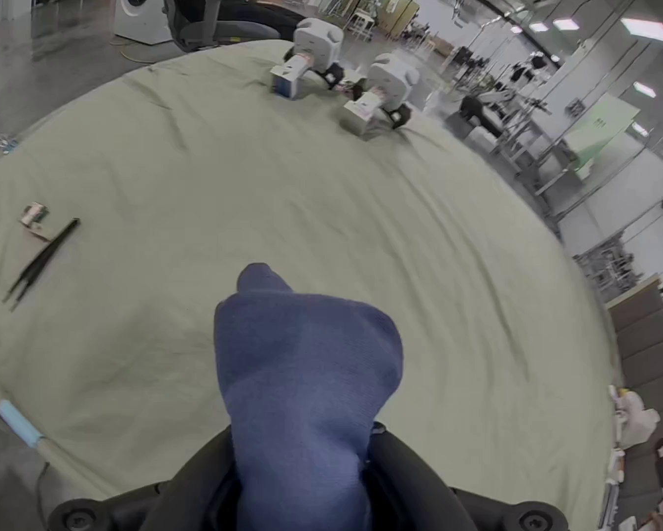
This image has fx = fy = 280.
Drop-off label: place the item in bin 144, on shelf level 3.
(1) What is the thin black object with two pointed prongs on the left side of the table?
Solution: It looks like a pair of black tweezers.
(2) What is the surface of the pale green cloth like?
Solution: It is a plain colour with soft wrinkles and creases.
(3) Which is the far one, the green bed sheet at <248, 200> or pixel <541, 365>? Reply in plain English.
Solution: My answer is pixel <541, 365>.
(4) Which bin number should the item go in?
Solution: Bin 144
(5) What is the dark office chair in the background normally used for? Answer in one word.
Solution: Sitting
